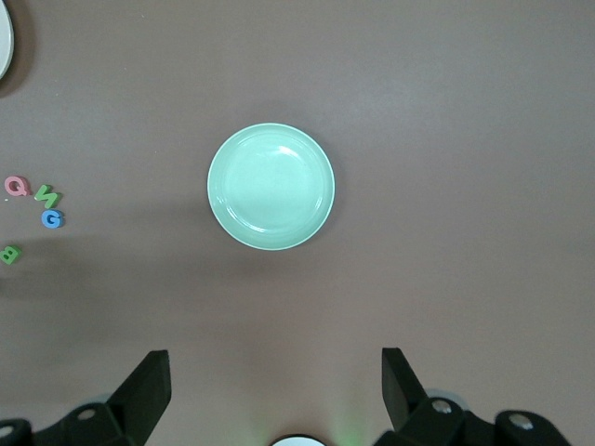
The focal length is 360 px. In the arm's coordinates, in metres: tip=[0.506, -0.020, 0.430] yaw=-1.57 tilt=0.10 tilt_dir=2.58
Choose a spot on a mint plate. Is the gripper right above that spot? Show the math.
Mint plate: at (271, 186)
Where the gripper would land: (303, 209)
Offset right in the picture ≈ -0.052 m
Offset up in the picture ≈ 0.037 m
Picture right, in the arm's axes = (cos(yaw), sin(yaw)) = (cos(-1.57), sin(-1.57)) = (0.001, -1.000)
Picture up, in the arm's axes = (-sin(yaw), cos(yaw)) = (1.000, 0.001)
Move = offset right × picture right + offset up × picture up = -0.052 × (0.001, -1.000) + 0.037 × (1.000, 0.001) = (0.037, 0.052) m
Goal = tip + move = (0.506, -0.020) + (0.037, 0.052) = (0.543, 0.032) m
Distance to move = √(0.037² + 0.052²) = 0.064 m
Lined up (within 0.02 m)? 0.064 ≥ 0.02, so no
